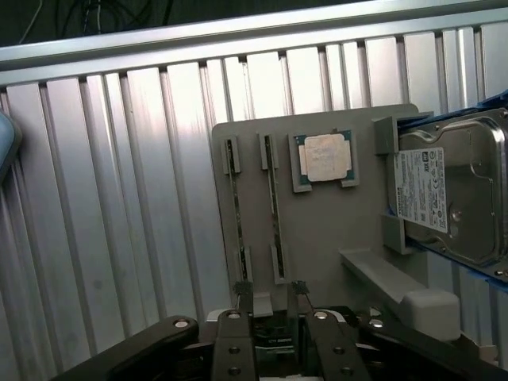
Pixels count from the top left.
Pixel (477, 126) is 14.1 centimeters above the work surface.
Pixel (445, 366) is 25.1 centimeters above the work surface.
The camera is 32.4 centimeters above the work surface.
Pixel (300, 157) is 2.3 centimeters above the work surface.
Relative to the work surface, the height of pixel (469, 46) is 0.0 centimeters.
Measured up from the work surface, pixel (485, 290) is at 0.0 centimeters.
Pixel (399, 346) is 24.0 centimeters above the work surface.
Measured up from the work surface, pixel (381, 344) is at 23.6 centimeters.
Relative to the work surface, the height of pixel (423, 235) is 7.6 centimeters.
